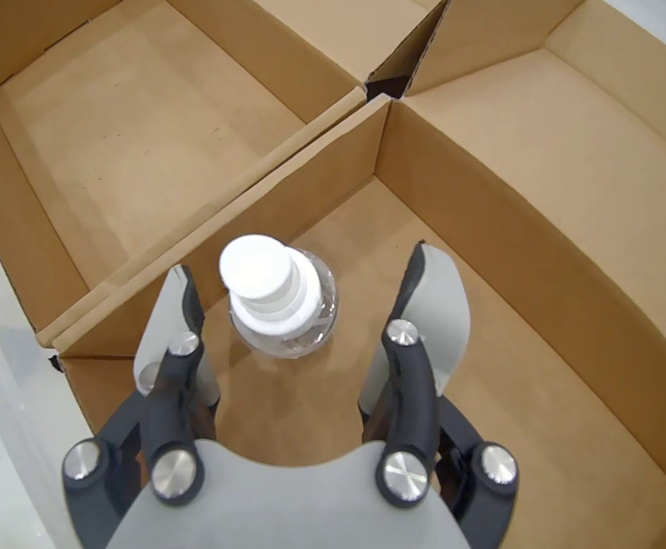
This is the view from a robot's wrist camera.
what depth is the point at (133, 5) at about 26.9 centimeters
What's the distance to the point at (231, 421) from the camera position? about 18.0 centimeters
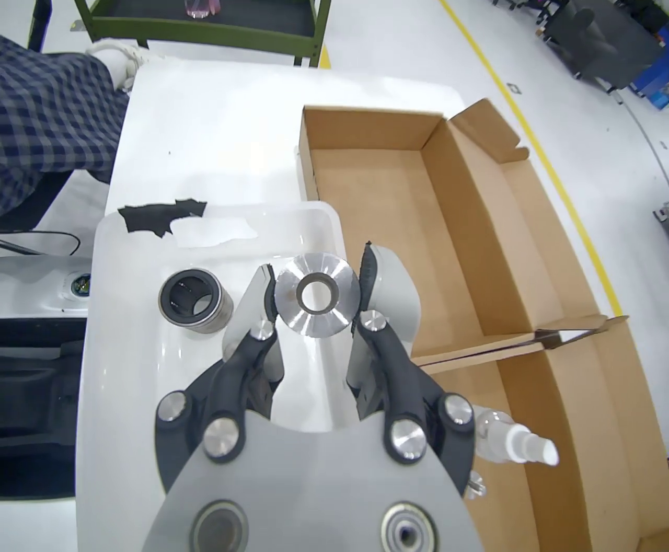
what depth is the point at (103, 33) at about 58.8 centimeters
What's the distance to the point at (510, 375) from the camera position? about 28.8 centimeters
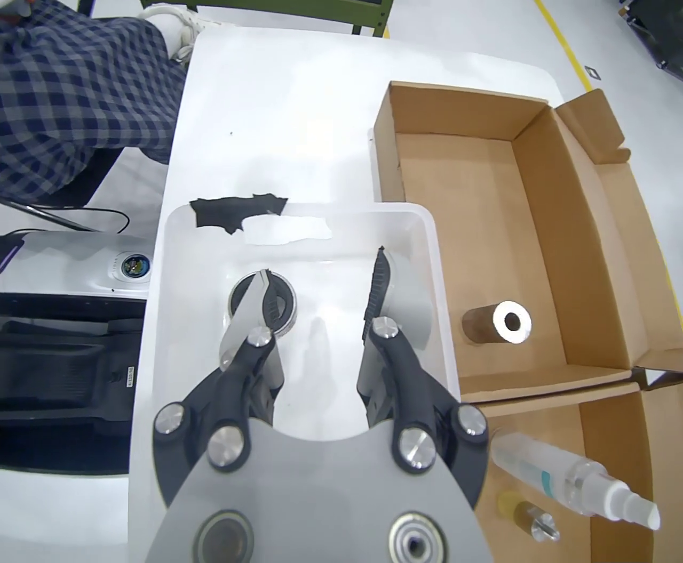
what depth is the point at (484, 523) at about 22.2 centimeters
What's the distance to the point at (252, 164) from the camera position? about 30.0 centimeters
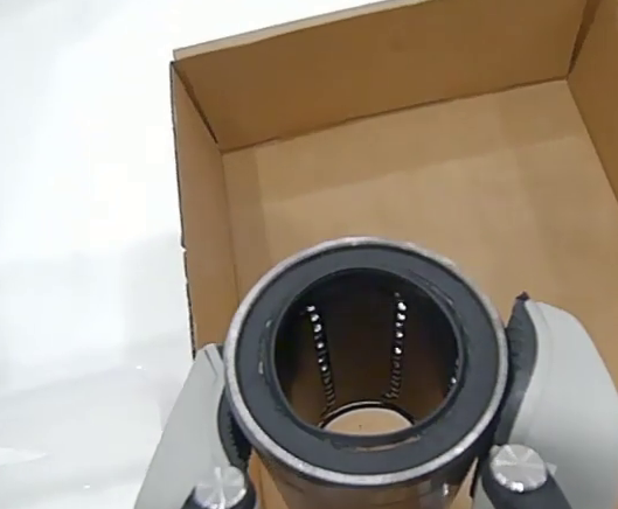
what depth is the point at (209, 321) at about 23.5 centimeters
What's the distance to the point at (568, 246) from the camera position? about 26.5 centimeters
